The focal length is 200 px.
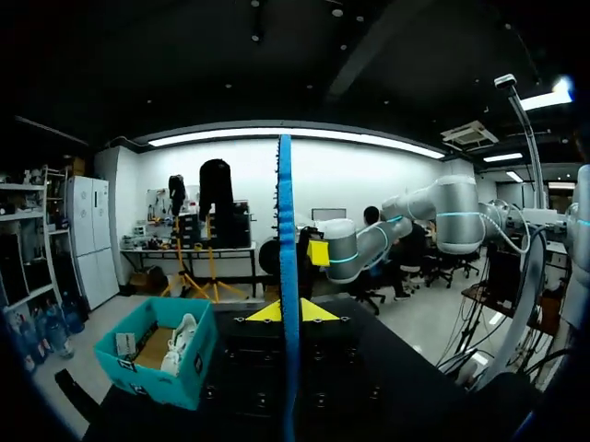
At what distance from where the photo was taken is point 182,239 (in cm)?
254.8

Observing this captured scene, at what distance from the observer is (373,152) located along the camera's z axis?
3.508m

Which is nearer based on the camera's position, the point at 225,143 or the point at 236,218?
the point at 236,218

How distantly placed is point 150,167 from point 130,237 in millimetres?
1350

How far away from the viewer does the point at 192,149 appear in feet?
9.643

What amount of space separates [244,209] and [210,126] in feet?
4.777

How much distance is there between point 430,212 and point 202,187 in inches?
80.14

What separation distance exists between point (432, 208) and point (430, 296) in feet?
8.701

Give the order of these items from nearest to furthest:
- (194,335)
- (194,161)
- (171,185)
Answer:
(194,335), (171,185), (194,161)

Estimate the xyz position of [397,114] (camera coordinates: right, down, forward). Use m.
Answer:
(2.096, -2.228, 3.027)

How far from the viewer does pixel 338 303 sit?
0.928 m

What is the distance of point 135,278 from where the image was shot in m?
2.352

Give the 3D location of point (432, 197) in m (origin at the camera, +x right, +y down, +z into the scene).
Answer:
(0.350, -0.071, 0.394)

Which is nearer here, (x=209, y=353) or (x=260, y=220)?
(x=209, y=353)

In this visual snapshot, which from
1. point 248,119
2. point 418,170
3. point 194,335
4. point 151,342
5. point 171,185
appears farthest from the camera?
point 418,170

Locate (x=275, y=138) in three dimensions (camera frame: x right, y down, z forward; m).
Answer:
(-0.317, -1.530, 3.173)

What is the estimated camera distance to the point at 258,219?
317.2 cm

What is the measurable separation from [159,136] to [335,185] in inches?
127.20

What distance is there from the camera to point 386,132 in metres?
3.066

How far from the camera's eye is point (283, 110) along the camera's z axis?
2764 millimetres

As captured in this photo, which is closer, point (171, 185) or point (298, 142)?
point (171, 185)

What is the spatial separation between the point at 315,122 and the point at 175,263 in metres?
3.470

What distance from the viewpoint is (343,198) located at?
11.250 feet
